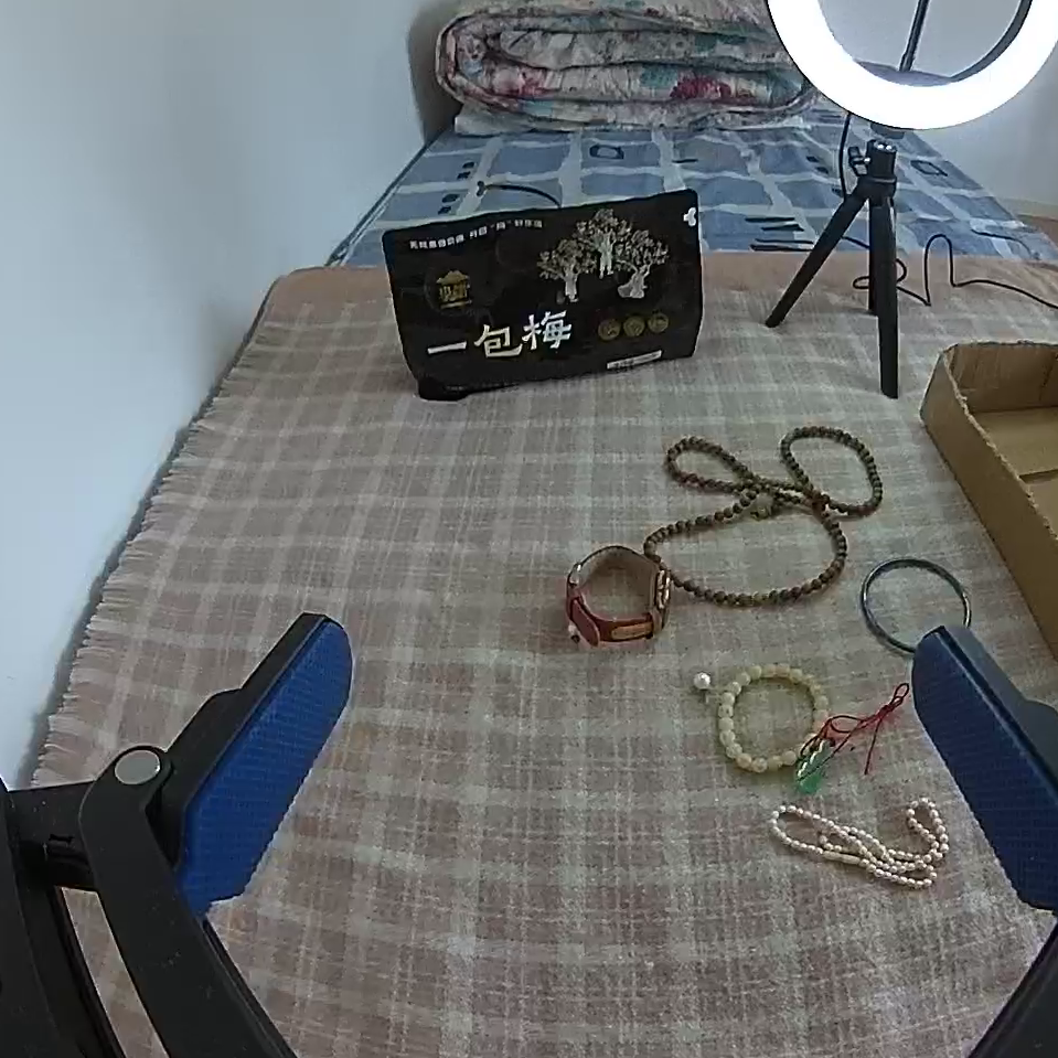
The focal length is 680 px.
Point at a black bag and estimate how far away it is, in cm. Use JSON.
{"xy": [545, 308], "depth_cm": 51.2}
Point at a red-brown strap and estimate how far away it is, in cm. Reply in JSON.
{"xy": [618, 596], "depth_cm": 38.4}
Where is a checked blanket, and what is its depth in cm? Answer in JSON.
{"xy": [402, 529], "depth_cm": 42.1}
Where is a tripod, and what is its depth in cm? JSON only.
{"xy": [882, 177], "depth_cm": 48.3}
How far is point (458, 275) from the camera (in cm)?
48.2
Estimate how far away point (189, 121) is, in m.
0.470
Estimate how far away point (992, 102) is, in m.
0.429
